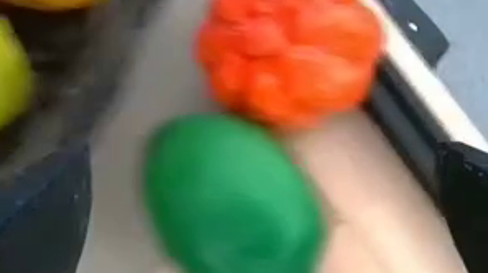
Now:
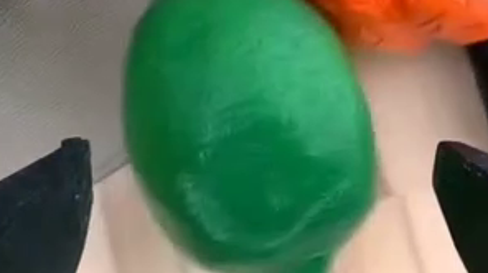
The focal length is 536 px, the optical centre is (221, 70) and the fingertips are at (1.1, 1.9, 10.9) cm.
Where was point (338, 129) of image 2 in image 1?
[290, 195]
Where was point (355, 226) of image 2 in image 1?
[321, 253]
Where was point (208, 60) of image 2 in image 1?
[197, 179]
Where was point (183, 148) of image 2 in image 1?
[194, 234]
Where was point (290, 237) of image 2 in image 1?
[283, 272]
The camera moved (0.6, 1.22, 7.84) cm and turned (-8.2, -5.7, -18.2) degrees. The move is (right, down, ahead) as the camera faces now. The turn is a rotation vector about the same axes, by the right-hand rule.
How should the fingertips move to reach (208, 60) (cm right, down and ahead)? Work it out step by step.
In image 1: (197, 179)
Lens distortion: small
Corrected for the turn = (197, 179) rotated by (8.2, 5.7, 18.2) degrees = (229, 98)
Shift in y = 98 - 60 = 38 px
Pixels from centre = 98 - 70 = 28 px
Depth = (focal length · move down - pixels from centre · move ahead) / shift = (536 · 1.22 - 28 · 7.84) / 38 = (653.92 - 219.52) / 38 = 434.4 / 38 = 11.4 cm
Right of the camera = (x - centre x) · depth / focal length = (208 - 221) · 11.4 / 536 = -0.3 cm
Down from the camera = (y - centre y) · depth / focal length = (60 - 70) · 11.4 / 536 = -0.2 cm
From the fingertips = (right, down, depth) - fingertips = (-0.3, -0.2, 11.4) - (1.1, 1.9, 10.9) = (-1.4, -2.1, 0.5) cm
Is that point where the fingertips would close? maybe
